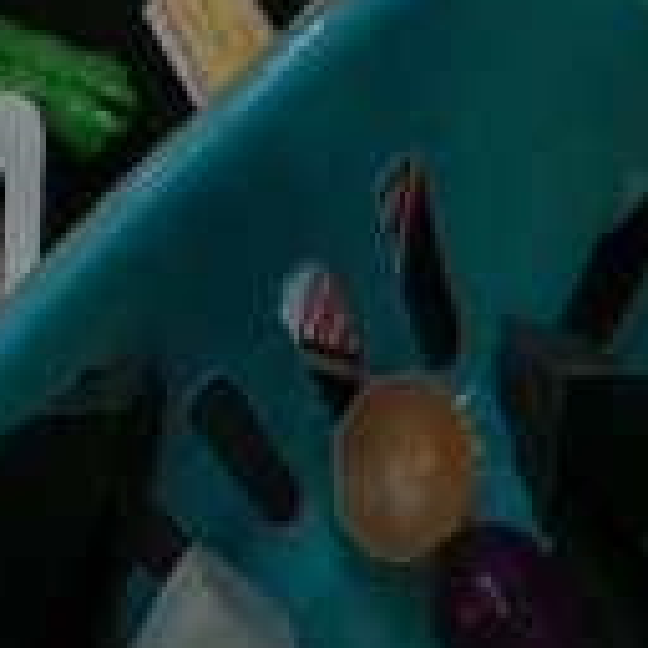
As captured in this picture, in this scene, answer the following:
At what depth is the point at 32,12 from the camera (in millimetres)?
345

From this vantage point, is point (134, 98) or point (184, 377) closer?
point (184, 377)

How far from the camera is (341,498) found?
9.60 inches

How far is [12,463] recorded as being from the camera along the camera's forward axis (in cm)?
9.9

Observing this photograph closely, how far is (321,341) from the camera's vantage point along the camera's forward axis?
24.8 cm

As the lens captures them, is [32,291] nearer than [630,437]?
No

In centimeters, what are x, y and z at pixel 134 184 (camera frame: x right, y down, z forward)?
(-3.9, -2.1, 16.0)

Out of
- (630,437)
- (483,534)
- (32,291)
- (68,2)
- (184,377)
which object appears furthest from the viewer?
(68,2)

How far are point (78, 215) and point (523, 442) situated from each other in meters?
0.222

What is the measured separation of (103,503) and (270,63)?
0.082m

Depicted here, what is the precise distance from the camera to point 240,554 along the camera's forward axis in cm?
24.8

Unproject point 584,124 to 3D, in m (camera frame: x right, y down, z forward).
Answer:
(0.062, -0.036, 0.191)

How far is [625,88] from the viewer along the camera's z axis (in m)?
0.177

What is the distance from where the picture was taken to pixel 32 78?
0.300 meters

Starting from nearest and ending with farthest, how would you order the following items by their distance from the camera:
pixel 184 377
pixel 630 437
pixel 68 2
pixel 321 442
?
1. pixel 630 437
2. pixel 184 377
3. pixel 321 442
4. pixel 68 2

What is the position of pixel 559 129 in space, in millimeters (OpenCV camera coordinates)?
(57, -36, 195)

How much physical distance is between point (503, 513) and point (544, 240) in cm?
7.0

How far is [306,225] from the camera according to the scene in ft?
0.639

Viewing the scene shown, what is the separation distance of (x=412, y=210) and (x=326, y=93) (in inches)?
2.64

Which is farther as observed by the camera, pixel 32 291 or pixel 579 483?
pixel 32 291

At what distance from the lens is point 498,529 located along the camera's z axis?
8.91 inches

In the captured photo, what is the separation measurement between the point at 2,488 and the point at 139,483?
38 millimetres

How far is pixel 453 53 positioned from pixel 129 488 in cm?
10.9
